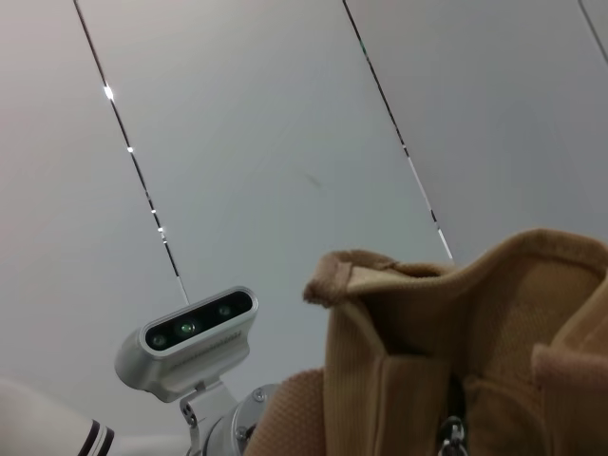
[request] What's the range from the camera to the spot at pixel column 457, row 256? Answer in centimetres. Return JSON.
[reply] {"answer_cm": 91.5}
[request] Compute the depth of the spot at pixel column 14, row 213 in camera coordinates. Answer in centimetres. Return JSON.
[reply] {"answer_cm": 74.5}
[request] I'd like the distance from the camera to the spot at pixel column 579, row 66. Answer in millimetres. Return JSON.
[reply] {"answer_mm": 597}
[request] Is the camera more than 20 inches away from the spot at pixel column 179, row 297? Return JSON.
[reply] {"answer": true}
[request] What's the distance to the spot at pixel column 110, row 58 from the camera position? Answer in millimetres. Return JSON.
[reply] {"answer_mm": 842}
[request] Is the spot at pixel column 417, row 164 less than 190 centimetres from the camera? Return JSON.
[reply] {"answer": true}
